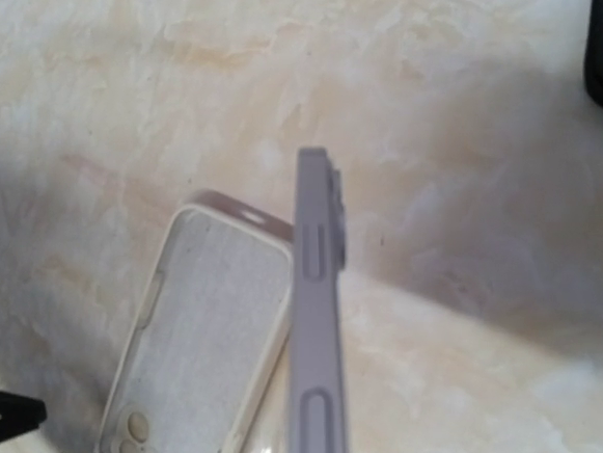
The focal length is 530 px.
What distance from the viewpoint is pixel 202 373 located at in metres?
0.240

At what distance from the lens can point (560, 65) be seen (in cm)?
18.1

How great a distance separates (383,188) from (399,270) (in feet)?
0.109

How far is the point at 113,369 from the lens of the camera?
0.269 meters

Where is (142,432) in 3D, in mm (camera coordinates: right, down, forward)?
(-81, 105, 254)

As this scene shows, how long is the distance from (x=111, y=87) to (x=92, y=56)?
0.035 meters

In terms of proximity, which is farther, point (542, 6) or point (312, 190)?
point (542, 6)

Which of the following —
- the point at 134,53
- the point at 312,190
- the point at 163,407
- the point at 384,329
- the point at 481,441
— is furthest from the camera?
the point at 134,53

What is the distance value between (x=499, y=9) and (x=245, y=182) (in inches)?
5.22

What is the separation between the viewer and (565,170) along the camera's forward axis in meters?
0.176

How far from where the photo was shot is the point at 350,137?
0.719 ft

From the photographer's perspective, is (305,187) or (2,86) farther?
(2,86)

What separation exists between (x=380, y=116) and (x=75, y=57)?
22.2 cm

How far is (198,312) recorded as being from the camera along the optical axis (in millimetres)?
245

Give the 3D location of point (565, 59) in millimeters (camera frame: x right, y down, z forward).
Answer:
(98, -62, 180)

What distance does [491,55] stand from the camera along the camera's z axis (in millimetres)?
194

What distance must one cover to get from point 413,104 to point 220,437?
168 millimetres

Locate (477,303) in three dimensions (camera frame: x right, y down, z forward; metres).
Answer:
(0.064, 0.028, 0.185)

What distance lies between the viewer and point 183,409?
0.797ft

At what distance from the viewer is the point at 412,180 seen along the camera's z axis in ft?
0.668

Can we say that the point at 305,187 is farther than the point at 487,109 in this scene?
No

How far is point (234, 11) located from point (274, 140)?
0.079 m

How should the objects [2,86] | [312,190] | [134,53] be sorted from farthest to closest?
[2,86]
[134,53]
[312,190]
